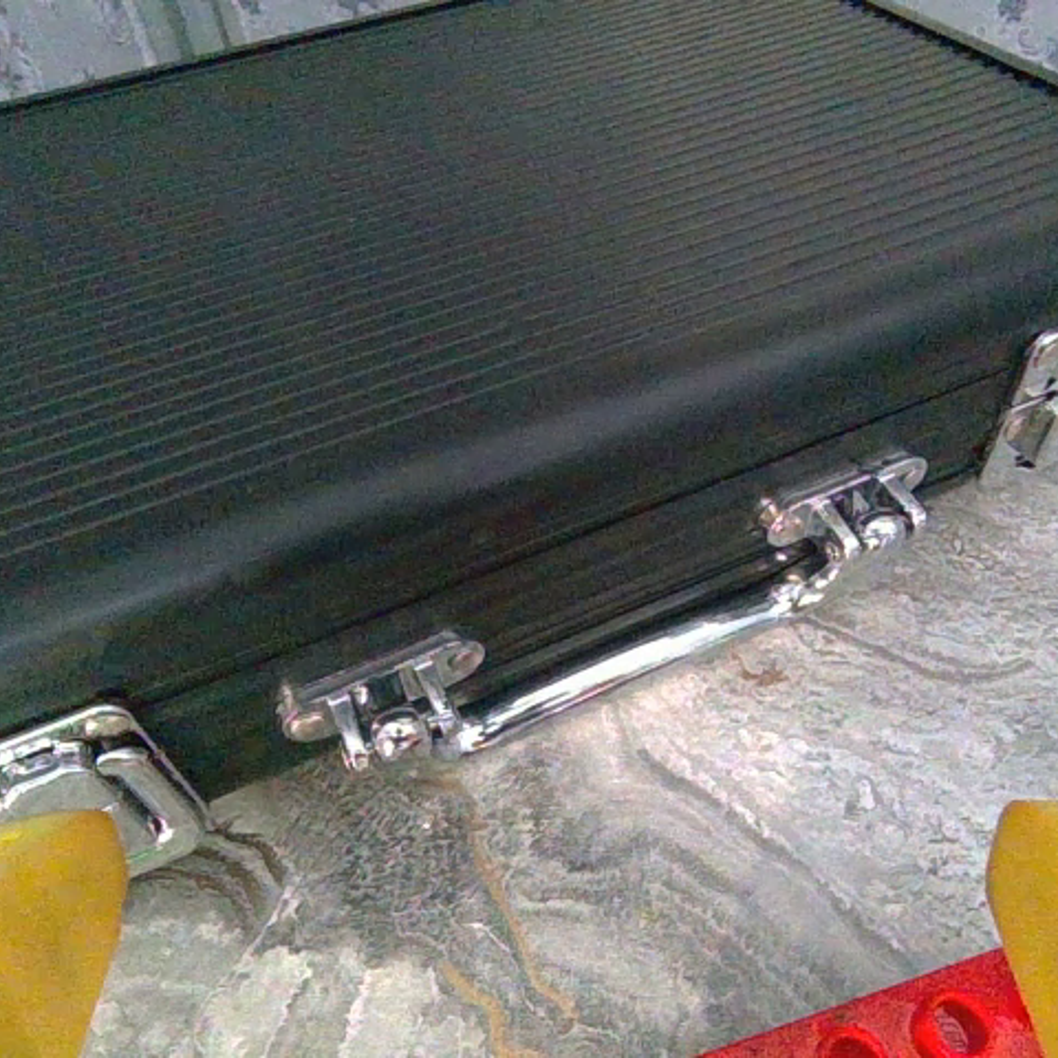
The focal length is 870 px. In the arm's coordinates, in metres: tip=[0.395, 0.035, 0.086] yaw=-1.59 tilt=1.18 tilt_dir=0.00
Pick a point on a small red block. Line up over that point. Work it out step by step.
Small red block: pixel (880, 1026)
Going straight down, the gripper lands at: (568, 1015)
Gap right in the picture ≈ 0.045 m
Gap up in the picture ≈ -0.007 m
Picture right, in the arm's axes = (cos(yaw), sin(yaw)) = (cos(-1.59), sin(-1.59)) = (-0.019, -1.000)
Picture up, in the arm's axes = (-sin(yaw), cos(yaw)) = (1.000, -0.019)
Move = gap right × picture right + gap up × picture up = 0.045 × (-0.019, -1.000) + (-0.007) × (1.000, -0.019) = (-0.008, -0.045) m
New position = tip + move = (0.395, 0.035) + (-0.008, -0.045) = (0.387, -0.010) m
Distance to move = √((-0.008)² + (-0.045)²) = 0.046 m
Lined up before moving (within 0.02 m)? 0.046 ≥ 0.02, so no
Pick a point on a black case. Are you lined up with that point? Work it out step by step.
Black case: pixel (373, 331)
Going straight down, the gripper lands at: (568, 1015)
Gap right in the picture ≈ -0.032 m
Gap up in the picture ≈ 0.094 m
Picture right, in the arm's axes = (cos(yaw), sin(yaw)) = (cos(-1.59), sin(-1.59)) = (-0.019, -1.000)
Picture up, in the arm's axes = (-sin(yaw), cos(yaw)) = (1.000, -0.019)
Move = gap right × picture right + gap up × picture up = -0.032 × (-0.019, -1.000) + 0.094 × (1.000, -0.019) = (0.095, 0.030) m
New position = tip + move = (0.395, 0.035) + (0.095, 0.030) = (0.490, 0.065) m
Distance to move = √(0.095² + 0.030²) = 0.100 m
Lined up (within 0.02 m)? 0.100 ≥ 0.02, so no
